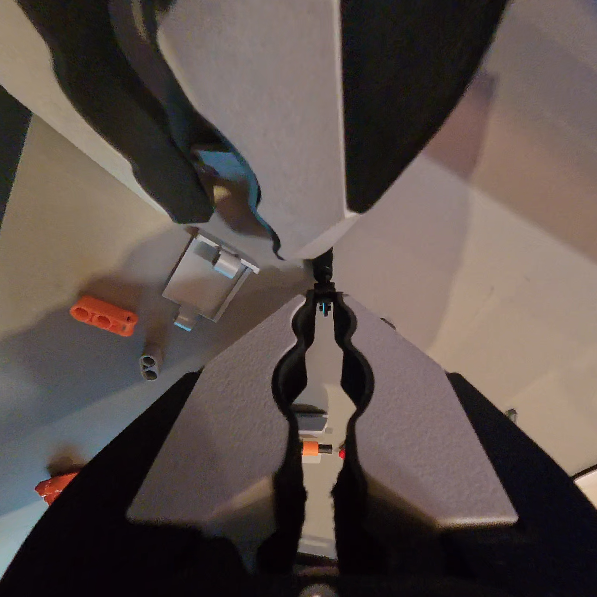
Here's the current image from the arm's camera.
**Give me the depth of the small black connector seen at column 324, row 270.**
Estimated at 15.0 centimeters.

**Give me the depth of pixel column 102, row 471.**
Estimated at 7.1 centimeters.

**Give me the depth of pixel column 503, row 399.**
Estimated at 20.4 centimeters.

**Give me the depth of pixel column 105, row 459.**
Estimated at 7.3 centimeters.

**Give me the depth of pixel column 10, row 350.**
Estimated at 18.3 centimeters.

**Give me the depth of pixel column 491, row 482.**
Estimated at 6.5 centimeters.

